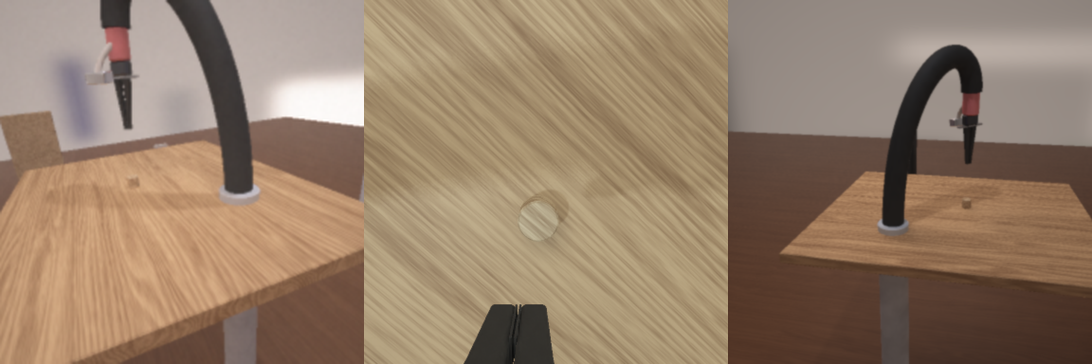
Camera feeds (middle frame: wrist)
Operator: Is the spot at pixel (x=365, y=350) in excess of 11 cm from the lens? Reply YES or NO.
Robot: YES
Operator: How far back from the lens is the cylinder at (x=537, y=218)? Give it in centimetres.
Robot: Around 23.6 cm
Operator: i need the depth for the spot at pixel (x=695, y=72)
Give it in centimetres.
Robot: Around 25.6 cm
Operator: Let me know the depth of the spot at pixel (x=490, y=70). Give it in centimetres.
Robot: Around 25.2 cm
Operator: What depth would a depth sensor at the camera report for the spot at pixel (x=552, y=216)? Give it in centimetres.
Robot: Around 23.6 cm
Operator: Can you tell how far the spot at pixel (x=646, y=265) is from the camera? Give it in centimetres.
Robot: Around 27.3 cm
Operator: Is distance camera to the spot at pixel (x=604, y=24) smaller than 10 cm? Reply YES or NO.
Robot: NO
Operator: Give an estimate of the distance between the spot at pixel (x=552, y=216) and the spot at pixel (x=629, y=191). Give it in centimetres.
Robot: Around 7.3 cm
